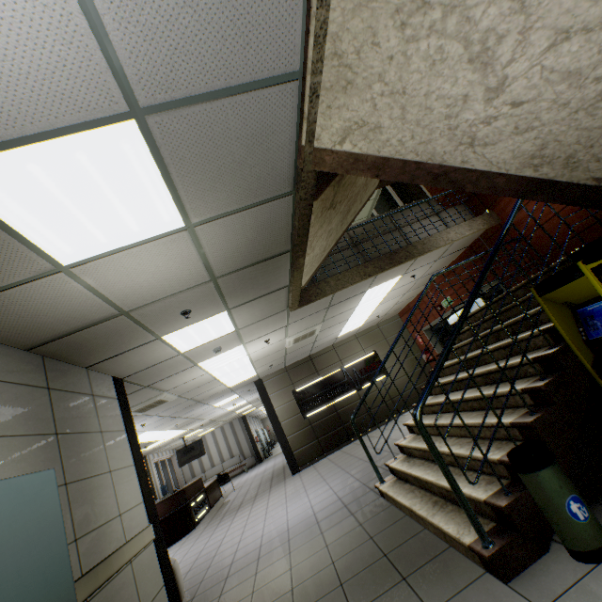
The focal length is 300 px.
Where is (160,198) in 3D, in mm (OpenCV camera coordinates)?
(-1012, -741, 2166)

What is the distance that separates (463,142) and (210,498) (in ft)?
45.9

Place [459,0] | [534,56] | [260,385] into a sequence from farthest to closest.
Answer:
[260,385] > [534,56] > [459,0]

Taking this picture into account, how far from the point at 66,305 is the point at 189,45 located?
2.39m

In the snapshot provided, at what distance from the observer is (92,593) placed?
8.52 feet

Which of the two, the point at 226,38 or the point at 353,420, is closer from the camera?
the point at 226,38

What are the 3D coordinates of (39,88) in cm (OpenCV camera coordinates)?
(-118, -96, 136)

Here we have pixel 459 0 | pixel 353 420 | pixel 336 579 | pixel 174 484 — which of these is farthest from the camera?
pixel 174 484

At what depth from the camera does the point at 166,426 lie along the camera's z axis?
10.9 meters

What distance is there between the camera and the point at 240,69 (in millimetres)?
1662

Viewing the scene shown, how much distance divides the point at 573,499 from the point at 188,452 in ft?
55.4

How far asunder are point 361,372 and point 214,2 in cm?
1079

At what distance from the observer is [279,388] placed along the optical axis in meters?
10.8

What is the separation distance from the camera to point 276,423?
1029cm

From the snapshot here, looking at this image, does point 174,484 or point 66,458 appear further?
point 174,484

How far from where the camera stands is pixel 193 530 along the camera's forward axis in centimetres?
905

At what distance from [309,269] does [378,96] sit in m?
3.40

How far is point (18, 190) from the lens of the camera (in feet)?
5.57

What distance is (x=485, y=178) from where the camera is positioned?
2.35 m

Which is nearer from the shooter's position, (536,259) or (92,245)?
(92,245)

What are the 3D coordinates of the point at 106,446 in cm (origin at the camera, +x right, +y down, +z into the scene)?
(-242, 181, 376)

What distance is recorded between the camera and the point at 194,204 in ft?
7.75

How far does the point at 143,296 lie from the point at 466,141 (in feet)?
10.4
